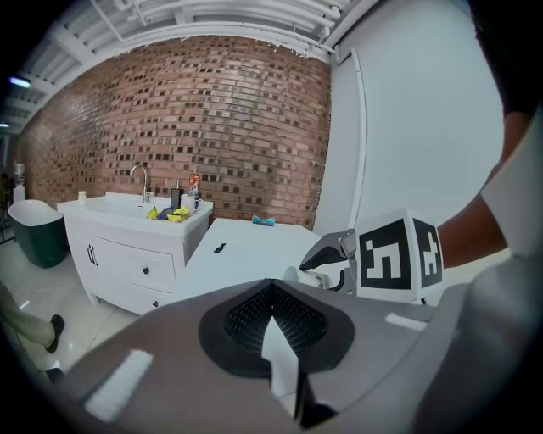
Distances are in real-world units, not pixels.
1. I'm wondering how far point (174, 130) is from point (351, 291).
47.6 inches
2. So how far away from us is point (226, 248) in this picture?
16.1 inches
3. Camera-to-point (273, 214) range?
39.0 inches
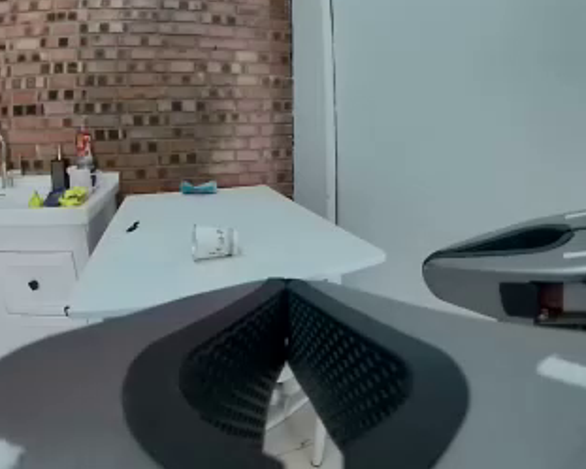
4. I'm wondering how far point (108, 185) is from point (543, 194).
53.3 inches
5. So how far away from us is point (473, 219) in this picture?
23.7 inches
6. Camera-to-point (238, 68) range?
45.1 inches
